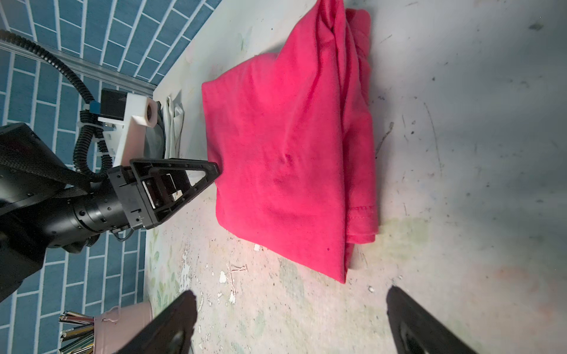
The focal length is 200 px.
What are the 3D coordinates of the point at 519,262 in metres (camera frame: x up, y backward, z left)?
(-0.040, -0.108, -0.127)

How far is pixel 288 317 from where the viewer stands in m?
0.217

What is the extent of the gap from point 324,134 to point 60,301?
818 mm

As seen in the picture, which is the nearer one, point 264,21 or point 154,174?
point 154,174

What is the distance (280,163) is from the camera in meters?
0.189

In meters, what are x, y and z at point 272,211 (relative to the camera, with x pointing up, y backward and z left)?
(-0.026, -0.199, 0.014)

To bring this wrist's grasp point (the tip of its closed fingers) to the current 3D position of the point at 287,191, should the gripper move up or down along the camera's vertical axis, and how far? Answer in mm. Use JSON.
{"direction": "up", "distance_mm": 43}

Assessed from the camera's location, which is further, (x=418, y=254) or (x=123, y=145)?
(x=123, y=145)

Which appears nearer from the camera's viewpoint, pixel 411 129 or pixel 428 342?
pixel 428 342

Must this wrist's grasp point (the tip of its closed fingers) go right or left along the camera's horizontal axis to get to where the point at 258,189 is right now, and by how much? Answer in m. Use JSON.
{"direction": "left", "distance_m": 0.029}

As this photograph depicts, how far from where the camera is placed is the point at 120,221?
0.219 m

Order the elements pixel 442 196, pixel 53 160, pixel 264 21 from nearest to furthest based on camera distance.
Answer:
pixel 442 196
pixel 53 160
pixel 264 21

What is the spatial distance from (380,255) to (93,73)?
33.73 inches

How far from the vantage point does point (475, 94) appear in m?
0.125

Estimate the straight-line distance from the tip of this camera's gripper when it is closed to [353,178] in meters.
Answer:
0.097

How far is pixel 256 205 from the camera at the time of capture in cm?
21.3

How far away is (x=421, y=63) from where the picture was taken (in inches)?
5.71

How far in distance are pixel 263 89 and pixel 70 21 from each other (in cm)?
59.2

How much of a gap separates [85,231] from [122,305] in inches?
23.61

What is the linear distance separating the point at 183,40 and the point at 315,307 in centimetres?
62.3

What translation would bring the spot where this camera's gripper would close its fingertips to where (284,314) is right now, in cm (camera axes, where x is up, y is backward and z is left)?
(-8.5, -12.6, 0.3)

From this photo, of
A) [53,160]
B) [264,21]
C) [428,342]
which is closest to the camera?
[428,342]

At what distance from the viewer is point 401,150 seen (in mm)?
151

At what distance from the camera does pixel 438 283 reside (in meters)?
0.131

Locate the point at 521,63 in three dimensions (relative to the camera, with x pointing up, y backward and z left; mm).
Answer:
(64, -112, -132)

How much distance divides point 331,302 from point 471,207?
0.130 meters

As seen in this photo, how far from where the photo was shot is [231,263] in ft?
0.975
